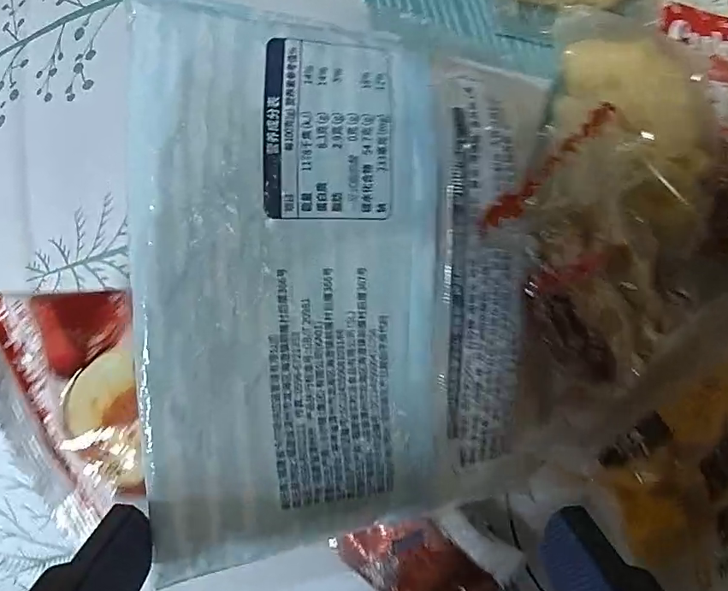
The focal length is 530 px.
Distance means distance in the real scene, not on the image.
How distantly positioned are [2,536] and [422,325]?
0.668 ft

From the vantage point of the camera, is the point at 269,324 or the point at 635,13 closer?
the point at 269,324

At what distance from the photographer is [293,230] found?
11.0 centimetres

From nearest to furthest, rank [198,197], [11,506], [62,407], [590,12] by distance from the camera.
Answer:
[198,197], [62,407], [590,12], [11,506]

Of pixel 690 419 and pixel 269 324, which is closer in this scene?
pixel 269 324

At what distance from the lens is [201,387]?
0.334ft

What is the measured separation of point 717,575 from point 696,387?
6.9 centimetres

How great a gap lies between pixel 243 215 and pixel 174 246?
15 mm

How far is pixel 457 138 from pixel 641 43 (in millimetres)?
94

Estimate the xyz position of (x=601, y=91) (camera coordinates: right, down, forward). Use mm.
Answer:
(78, -70, 154)

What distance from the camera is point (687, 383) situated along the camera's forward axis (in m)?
0.144

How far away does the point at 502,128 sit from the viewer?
0.413 ft

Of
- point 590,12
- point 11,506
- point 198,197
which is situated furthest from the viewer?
point 11,506

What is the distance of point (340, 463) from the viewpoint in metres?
0.117

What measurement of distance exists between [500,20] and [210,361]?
17.6 cm

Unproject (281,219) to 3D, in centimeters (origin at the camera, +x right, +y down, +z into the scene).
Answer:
(-1.7, -1.6, 10.8)

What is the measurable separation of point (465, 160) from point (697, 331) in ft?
0.326

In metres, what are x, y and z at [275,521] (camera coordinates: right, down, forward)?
(-0.020, 0.051, 0.111)

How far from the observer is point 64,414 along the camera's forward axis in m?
0.122

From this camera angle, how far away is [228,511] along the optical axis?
0.345 feet

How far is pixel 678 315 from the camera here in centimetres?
14.8

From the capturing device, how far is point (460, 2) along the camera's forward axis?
18.9 centimetres

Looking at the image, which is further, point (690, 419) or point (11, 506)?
point (11, 506)
